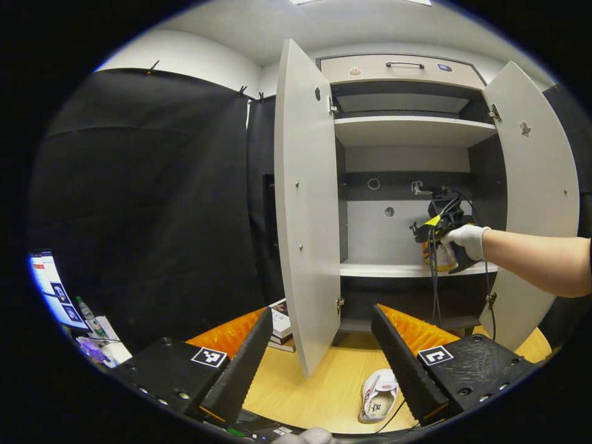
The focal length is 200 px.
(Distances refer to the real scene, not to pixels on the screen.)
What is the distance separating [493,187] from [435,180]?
0.690 feet

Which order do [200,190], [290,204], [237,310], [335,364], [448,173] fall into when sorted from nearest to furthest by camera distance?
1. [290,204]
2. [335,364]
3. [448,173]
4. [200,190]
5. [237,310]

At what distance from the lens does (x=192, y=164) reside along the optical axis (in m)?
0.743

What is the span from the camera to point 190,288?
74.3 cm

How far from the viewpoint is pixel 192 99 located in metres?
0.643

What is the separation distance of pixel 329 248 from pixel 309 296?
0.409 ft

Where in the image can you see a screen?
[50,289]

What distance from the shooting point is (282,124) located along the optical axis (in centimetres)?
21.6

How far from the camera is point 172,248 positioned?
0.700 m

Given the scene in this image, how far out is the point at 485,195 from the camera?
396mm

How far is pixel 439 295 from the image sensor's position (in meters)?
0.502

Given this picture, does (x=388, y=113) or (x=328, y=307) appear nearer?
(x=328, y=307)

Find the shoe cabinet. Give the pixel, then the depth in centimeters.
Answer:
[407, 132], 42.4 centimeters

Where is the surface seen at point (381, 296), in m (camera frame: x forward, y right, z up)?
(0.592, 0.289, -0.299)

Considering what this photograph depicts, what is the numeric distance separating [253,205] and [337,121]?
27.62 inches

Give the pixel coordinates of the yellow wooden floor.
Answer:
(316, 388)

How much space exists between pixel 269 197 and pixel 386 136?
43.5 centimetres

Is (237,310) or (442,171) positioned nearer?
(442,171)

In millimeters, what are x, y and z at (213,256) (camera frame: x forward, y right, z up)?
(837, -385, -173)

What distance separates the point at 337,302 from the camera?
17.33 inches
